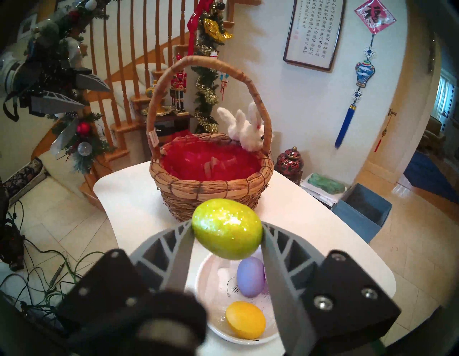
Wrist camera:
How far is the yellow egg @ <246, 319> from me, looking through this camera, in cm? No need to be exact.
Looks like 18 centimeters.

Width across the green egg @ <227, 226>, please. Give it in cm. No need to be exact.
Around 4 centimeters, I'd say.

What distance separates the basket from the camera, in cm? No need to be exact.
Around 26 centimeters.

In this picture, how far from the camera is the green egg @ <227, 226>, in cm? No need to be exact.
Estimated at 9 centimeters.

